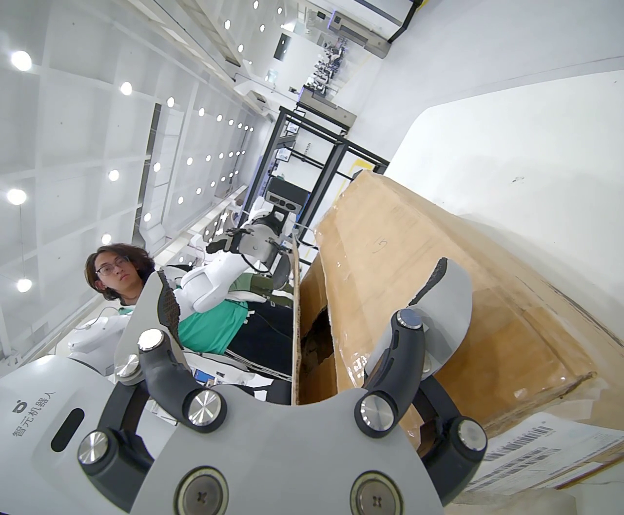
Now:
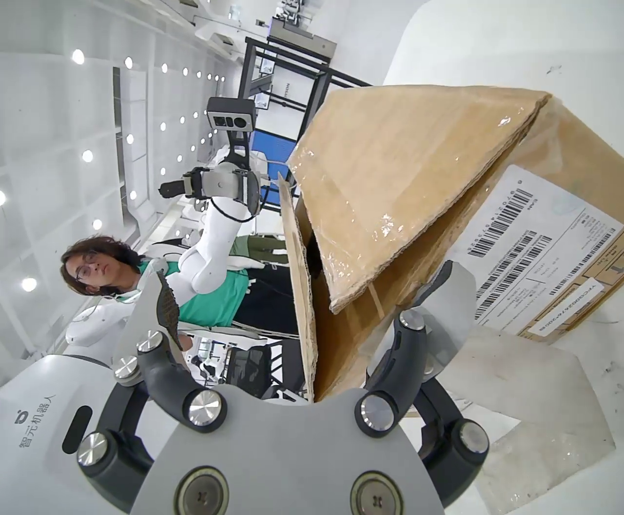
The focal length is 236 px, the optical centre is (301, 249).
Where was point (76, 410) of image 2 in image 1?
[70, 412]
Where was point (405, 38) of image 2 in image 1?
[411, 131]
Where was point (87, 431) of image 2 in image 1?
[78, 432]
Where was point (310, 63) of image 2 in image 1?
[331, 133]
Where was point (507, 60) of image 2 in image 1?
[485, 164]
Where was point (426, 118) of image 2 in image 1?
[406, 214]
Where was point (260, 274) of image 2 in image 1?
[259, 308]
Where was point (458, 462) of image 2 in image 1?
on the gripper
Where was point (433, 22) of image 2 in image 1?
[434, 123]
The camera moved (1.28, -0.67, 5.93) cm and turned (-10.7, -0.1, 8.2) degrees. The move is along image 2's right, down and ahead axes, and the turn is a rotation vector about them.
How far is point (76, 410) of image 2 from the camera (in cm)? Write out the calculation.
In image 1: (70, 412)
Lens distortion: too large to triangulate
Depth by eye: about 33.6 cm
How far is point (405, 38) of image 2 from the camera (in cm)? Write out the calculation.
In image 1: (411, 131)
Lens distortion: too large to triangulate
Depth by eye: about 43.9 cm
